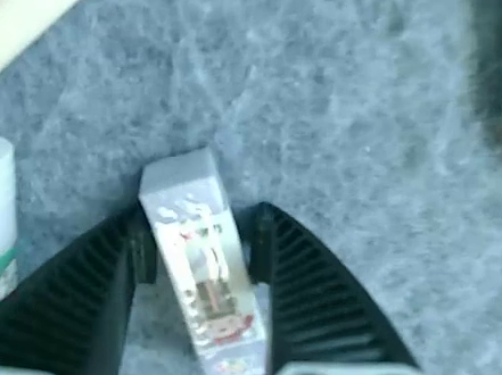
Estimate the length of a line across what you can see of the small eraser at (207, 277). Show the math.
True size ≈ 1.6 cm
Edges: (173, 289), (245, 265)
Size in the image = √((245 - 173)² + (289 - 265)²) = 76 px
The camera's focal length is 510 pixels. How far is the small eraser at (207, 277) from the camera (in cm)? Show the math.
Depth = focal length · true size / size in the image = 510 · 1.6 / 76 = 10.7 cm
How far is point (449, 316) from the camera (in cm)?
13.1
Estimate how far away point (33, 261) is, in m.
0.123
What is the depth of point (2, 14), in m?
0.092
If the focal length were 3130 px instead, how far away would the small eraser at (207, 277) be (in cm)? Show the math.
Depth = focal length · true size / size in the image = 3130 · 1.6 / 76 = 65.9 cm
